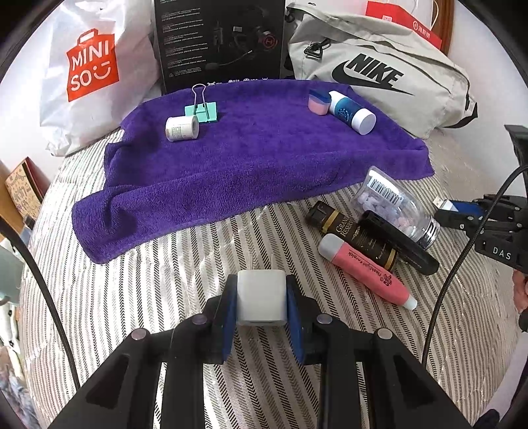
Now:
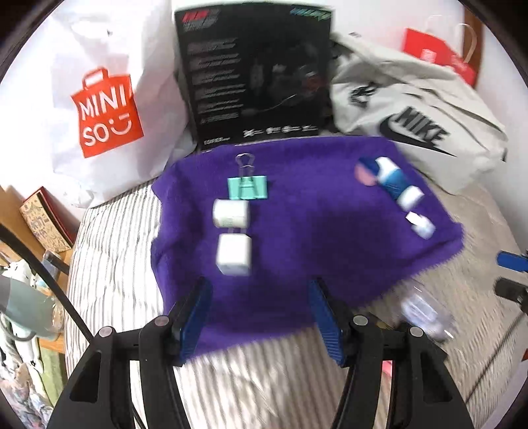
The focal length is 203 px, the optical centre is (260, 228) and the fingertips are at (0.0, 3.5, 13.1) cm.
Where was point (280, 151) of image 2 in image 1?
[234, 89]
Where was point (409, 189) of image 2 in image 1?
[361, 111]
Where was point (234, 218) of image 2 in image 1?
[182, 126]
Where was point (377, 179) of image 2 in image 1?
[328, 108]
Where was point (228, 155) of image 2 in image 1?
[188, 94]
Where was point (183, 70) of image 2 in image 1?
[157, 33]
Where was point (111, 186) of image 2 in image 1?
[87, 128]
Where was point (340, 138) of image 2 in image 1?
[293, 81]
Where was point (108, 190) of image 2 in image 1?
[84, 134]
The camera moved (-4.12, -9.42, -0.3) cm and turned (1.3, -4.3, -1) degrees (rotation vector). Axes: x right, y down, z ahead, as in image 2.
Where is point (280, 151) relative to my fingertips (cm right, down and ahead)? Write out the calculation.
Same point in image 1: (234, 89)
Lens distortion: too large to triangulate
Depth by eye ≈ 25.2 cm
Right of the camera ≈ 2.5 cm
Down from the camera ≈ -10.1 cm
Offset = (right, down, depth) - fingertips = (2.5, -10.1, 25.2) - (0.0, 3.5, 13.1) = (2.5, -13.6, 12.1) cm
Between the fingers? no
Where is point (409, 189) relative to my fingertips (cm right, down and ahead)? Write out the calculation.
Same point in image 1: (361, 111)
Lens distortion: too large to triangulate
Depth by eye ≈ 19.9 cm
Right of the camera ≈ 18.4 cm
Down from the camera ≈ -4.9 cm
Offset = (right, down, depth) - fingertips = (18.4, -4.9, 19.9) - (0.0, 3.5, 13.1) = (18.4, -8.4, 6.8) cm
Between the fingers? no
